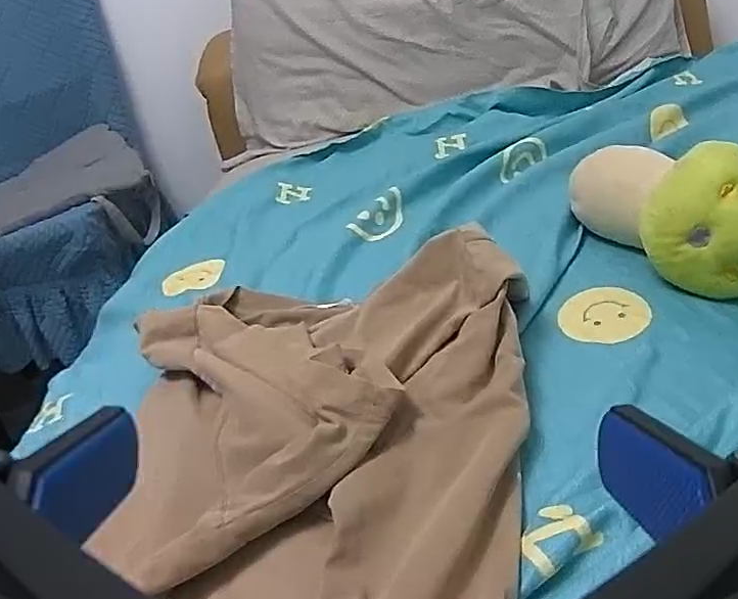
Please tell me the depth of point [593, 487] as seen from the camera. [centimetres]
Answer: About 34.0 centimetres
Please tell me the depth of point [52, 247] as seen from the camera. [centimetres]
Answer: About 101.4 centimetres
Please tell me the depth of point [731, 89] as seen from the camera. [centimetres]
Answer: About 82.2 centimetres
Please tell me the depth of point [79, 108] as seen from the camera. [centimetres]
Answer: About 129.9 centimetres
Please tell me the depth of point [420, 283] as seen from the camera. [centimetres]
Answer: About 47.9 centimetres
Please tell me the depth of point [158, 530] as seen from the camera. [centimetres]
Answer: About 38.7 centimetres
